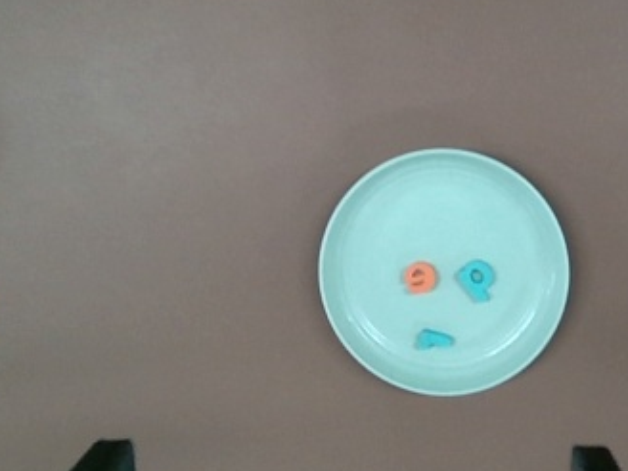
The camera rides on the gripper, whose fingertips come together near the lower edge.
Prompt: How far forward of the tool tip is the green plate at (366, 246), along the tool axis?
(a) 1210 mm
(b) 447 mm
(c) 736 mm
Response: b

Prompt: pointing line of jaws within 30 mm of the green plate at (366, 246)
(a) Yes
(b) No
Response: b

